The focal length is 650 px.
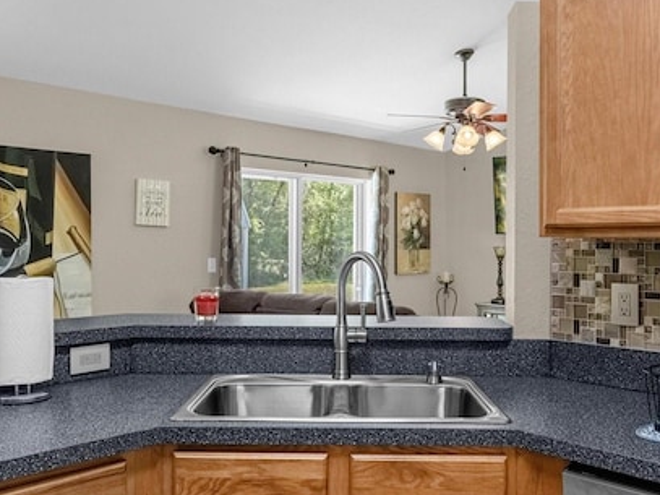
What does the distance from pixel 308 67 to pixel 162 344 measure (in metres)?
2.84

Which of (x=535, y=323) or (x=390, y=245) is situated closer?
(x=535, y=323)

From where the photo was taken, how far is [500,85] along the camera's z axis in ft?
16.2

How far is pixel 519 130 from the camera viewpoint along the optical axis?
202 cm

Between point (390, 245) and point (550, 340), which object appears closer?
point (550, 340)

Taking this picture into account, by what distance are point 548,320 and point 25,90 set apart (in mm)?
3887

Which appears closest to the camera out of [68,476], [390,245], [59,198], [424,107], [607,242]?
[68,476]

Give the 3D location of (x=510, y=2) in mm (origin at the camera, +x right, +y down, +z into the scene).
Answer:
(980, -1332, 3527)

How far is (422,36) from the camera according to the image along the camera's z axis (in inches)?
155

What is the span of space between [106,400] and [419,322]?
3.33ft

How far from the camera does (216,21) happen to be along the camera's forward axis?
3.66m

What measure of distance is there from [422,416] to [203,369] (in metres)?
0.70

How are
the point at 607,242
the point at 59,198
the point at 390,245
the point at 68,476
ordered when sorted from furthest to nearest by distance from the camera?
1. the point at 390,245
2. the point at 59,198
3. the point at 607,242
4. the point at 68,476

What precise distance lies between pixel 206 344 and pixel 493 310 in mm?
4319

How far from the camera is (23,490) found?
1255mm

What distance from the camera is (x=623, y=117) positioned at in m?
1.56

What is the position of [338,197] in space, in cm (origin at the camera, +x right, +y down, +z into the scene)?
(8, -51, 658)

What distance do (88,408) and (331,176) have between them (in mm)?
4919

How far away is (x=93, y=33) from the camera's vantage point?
3.73 m

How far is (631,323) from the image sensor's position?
73.4 inches

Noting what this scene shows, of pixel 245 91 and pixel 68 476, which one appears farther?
pixel 245 91

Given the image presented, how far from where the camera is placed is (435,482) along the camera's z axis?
1448mm

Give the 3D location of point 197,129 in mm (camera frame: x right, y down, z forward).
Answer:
(-1096, -976, 5371)
